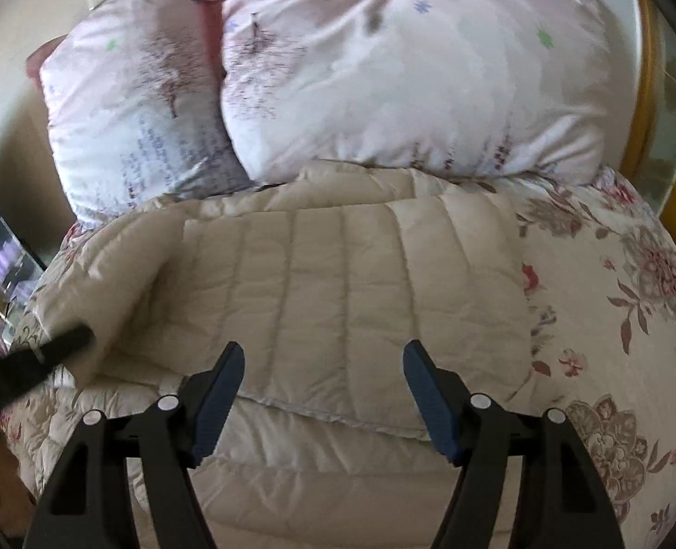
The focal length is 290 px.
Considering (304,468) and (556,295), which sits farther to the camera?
(556,295)

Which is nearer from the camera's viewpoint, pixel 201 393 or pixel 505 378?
pixel 201 393

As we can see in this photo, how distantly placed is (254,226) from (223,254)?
42 millimetres

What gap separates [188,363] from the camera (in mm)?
180

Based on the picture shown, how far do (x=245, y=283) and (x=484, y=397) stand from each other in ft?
0.65

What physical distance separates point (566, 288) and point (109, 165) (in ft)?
1.94

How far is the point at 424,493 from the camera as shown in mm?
113

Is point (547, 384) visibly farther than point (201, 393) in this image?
Yes

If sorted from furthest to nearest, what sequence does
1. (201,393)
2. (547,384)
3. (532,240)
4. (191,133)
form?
(191,133) > (532,240) > (547,384) > (201,393)

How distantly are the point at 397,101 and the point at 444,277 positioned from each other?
0.18 meters

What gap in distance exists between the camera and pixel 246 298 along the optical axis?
21.6 cm

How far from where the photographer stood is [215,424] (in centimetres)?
7.3

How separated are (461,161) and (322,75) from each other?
174mm

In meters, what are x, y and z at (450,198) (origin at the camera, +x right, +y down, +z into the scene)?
(0.099, -0.067, 0.227)

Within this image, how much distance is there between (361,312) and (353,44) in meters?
0.26

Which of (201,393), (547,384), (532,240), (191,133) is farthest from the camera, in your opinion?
(191,133)

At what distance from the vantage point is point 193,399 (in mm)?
72

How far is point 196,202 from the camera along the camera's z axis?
31.7 centimetres

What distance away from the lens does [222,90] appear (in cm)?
27.6

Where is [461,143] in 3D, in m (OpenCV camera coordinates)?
(0.131, -0.137, 0.253)

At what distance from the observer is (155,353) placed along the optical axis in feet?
0.61

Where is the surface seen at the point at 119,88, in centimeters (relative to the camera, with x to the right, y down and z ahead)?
(-28.7, -25.2, 23.0)

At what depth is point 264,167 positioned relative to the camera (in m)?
0.30
